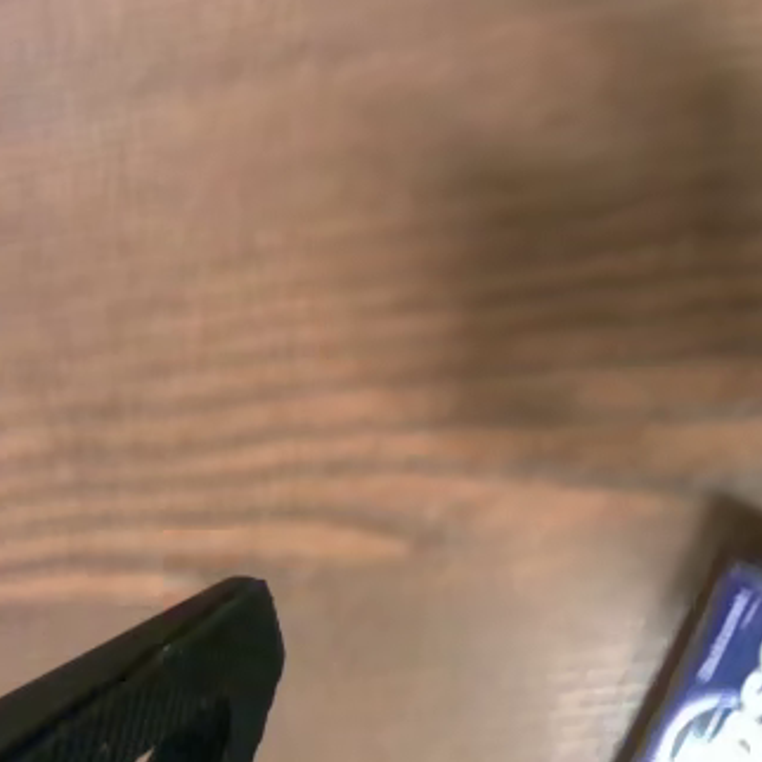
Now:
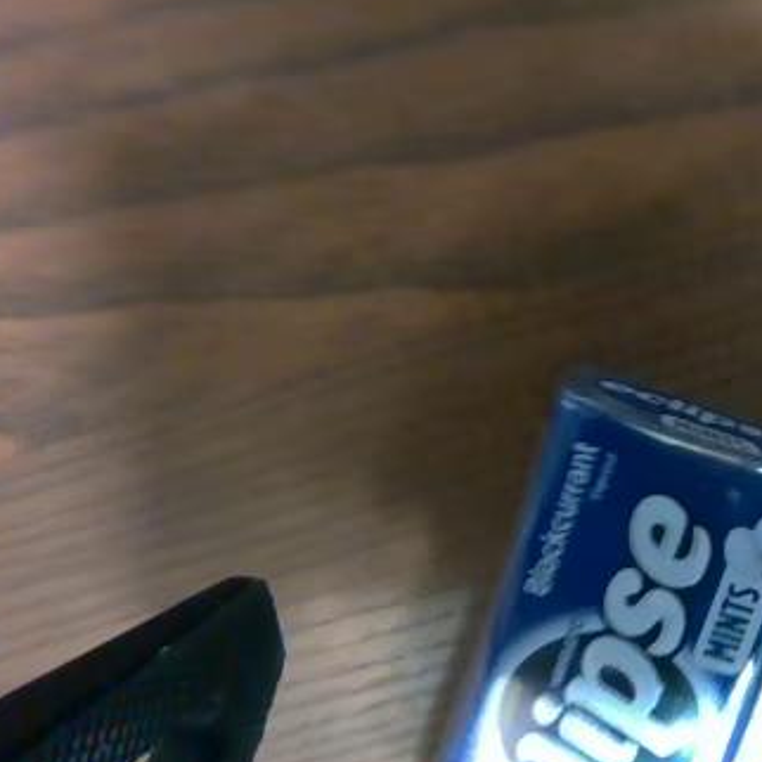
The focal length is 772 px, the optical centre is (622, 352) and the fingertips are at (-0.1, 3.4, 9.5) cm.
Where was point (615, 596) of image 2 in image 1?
[748, 687]
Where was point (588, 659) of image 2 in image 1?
[727, 724]
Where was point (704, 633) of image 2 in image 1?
out of view
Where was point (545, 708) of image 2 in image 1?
[699, 750]
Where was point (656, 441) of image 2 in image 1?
out of view
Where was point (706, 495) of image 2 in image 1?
out of view
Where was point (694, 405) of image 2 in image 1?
out of view
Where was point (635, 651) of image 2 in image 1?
[755, 725]
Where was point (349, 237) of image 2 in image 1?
[616, 457]
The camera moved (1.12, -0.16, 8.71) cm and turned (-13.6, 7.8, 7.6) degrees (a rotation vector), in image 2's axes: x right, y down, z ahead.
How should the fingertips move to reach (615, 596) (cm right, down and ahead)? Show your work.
Same point in image 1: (748, 687)
Lens distortion: small
With the camera's turn undone = (748, 687) rotated by (13.6, -7.8, -7.6) degrees = (665, 472)
Parallax in y = 472 - 596 = -124 px
Pixels from centre = 472 - 352 = 120 px
Depth = (focal length × move down - pixels from centre × move ahead) / parallax = (772 × (-0.16) - 120 × 8.71) / (-124) = (-123.52 - 1045.2) / (-124) = -1168.72 / (-124) = 9.4 cm
Right of the camera = (x - centre x) × depth / focal length = (615 - 622) × 9.4 / 772 = -0.1 cm
Down from the camera = (y - centre y) × depth / focal length = (596 - 352) × 9.4 / 772 = 3.0 cm
Offset = (right, down, depth) - fingertips = (-0.1, 3.0, 9.4) - (-0.1, 3.4, 9.5) = (0.0, -0.4, -0.1) cm
Between the fingers? yes
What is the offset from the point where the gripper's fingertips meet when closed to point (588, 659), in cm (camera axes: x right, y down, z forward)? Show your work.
Same point in image 1: (727, 724)
Lens distortion: small
With the camera's turn undone = (727, 724) rotated by (13.6, -7.8, -7.6) degrees = (650, 507)
Parallax in y = 507 - 659 = -152 px
Pixels from centre = 507 - 352 = 155 px
Depth = (focal length × move down - pixels from centre × move ahead) / parallax = (772 × (-0.16) - 155 × 8.71) / (-152) = (-123.52 - 1350.05) / (-152) = -1473.57 / (-152) = 9.7 cm
Right of the camera = (x - centre x) × depth / focal length = (588 - 622) × 9.7 / 772 = -0.4 cm
Down from the camera = (y - centre y) × depth / focal length = (659 - 352) × 9.7 / 772 = 3.9 cm
Offset = (right, down, depth) - fingertips = (-0.4, 3.9, 9.7) - (-0.1, 3.4, 9.5) = (-0.3, 0.5, 0.2) cm
Between the fingers? yes
